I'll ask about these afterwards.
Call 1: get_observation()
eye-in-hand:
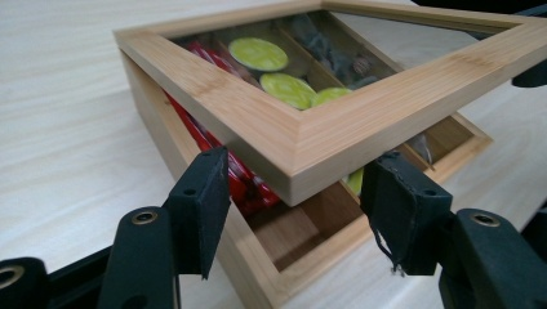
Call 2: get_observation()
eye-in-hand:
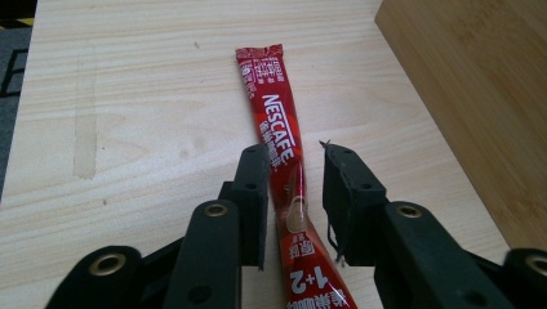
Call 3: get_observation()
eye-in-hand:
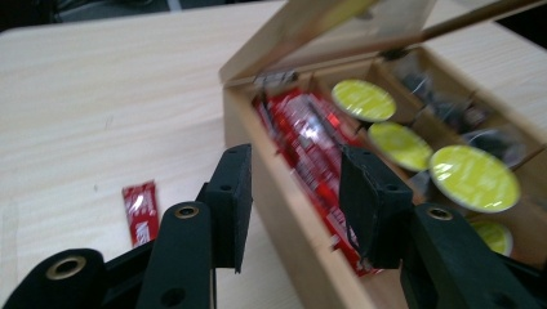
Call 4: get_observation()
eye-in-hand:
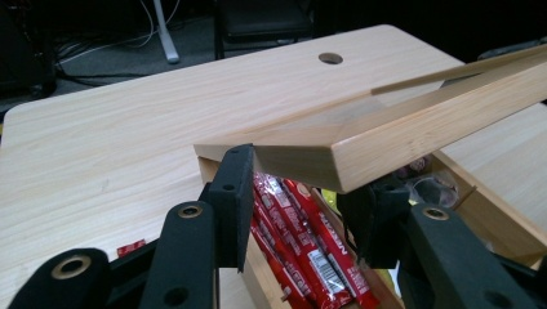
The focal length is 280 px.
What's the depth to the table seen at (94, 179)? 13.2in
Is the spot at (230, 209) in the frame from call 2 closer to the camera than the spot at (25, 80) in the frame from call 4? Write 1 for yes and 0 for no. 1
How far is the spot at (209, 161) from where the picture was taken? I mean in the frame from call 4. 10.4in
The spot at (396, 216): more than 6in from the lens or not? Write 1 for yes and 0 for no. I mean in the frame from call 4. 0
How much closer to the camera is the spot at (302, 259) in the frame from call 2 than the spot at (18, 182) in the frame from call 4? 9.0in
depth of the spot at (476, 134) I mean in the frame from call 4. 16.8in
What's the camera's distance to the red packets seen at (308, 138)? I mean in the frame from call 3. 8.2in
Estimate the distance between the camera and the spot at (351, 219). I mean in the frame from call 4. 3.7in
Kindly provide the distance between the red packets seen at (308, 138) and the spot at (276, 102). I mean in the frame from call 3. 1.7in
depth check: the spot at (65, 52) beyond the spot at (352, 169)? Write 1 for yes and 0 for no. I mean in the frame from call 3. 1
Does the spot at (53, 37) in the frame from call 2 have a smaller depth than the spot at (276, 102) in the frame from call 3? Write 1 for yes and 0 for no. 1
